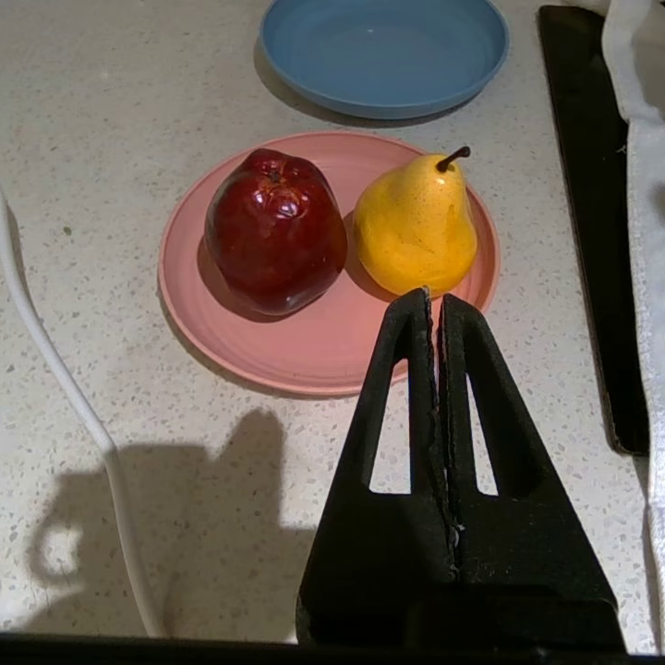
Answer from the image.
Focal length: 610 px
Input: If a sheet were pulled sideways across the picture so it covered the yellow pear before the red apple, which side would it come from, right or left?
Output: right
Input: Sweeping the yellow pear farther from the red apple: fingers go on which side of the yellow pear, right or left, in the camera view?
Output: left
